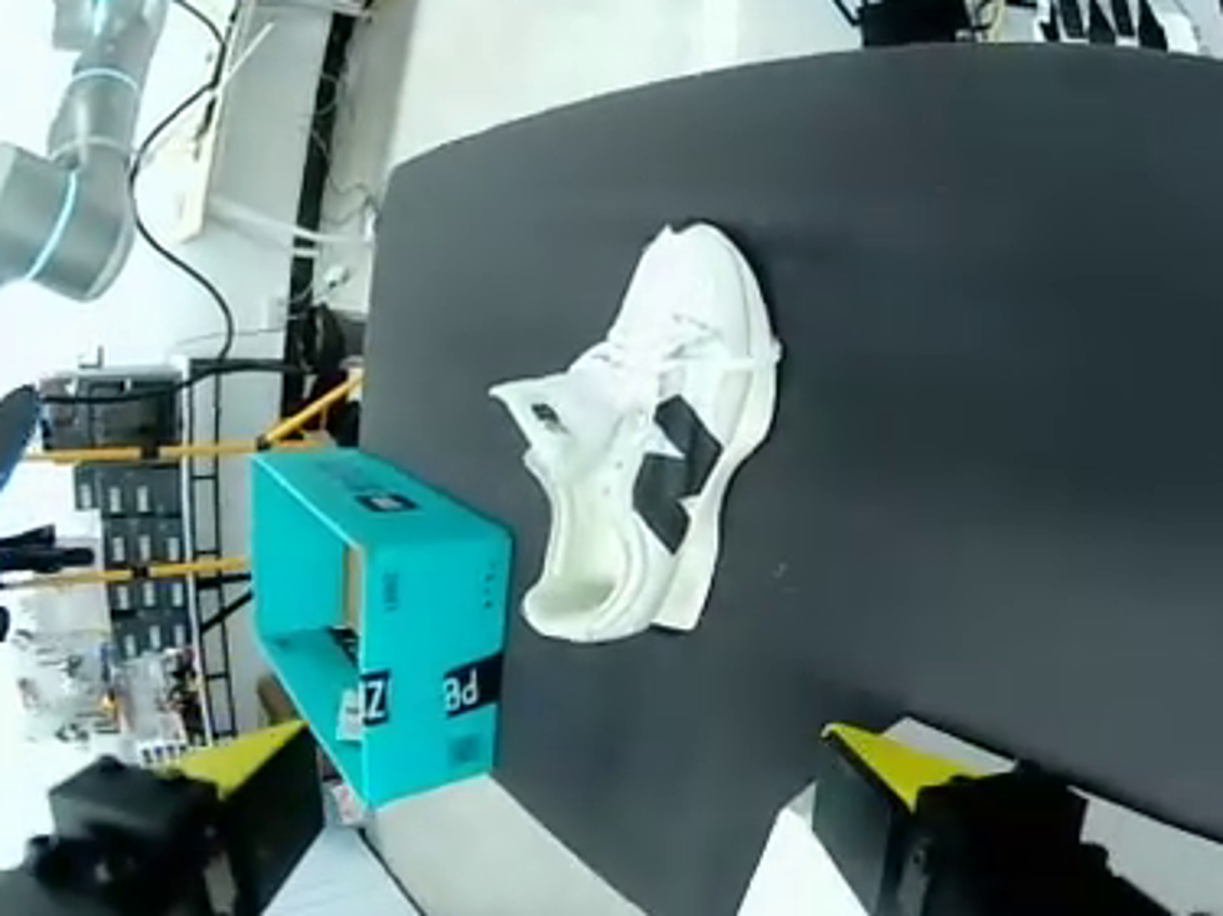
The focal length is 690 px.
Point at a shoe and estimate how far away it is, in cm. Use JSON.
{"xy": [644, 438], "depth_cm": 41.3}
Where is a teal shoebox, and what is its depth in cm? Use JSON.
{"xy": [383, 578], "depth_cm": 58.1}
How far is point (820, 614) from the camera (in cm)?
40.9
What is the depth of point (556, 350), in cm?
59.3
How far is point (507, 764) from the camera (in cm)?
70.4
